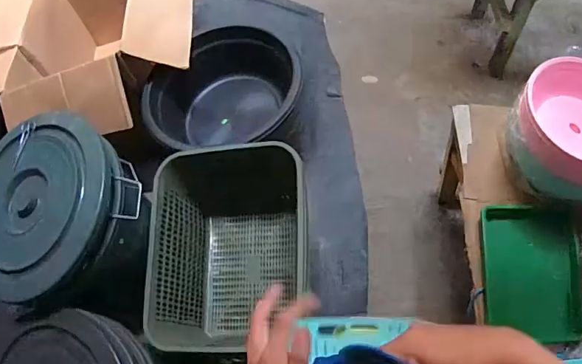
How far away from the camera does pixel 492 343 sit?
13.51 inches

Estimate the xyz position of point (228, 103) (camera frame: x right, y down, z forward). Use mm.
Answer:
(-234, -295, 1688)

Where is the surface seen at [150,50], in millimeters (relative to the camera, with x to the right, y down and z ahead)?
(-466, -442, 1417)

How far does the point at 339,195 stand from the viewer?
168.3cm

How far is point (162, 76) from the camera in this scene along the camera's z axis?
1.513m

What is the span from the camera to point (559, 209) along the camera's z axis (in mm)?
1011

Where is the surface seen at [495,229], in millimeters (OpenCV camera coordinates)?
(557, 118, 1154)

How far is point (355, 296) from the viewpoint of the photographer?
1.477m

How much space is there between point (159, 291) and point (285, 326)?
848 millimetres

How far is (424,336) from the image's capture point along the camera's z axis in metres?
0.375

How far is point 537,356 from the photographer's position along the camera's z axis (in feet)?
1.075

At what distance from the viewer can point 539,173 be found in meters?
0.901

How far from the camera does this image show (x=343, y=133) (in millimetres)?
1805
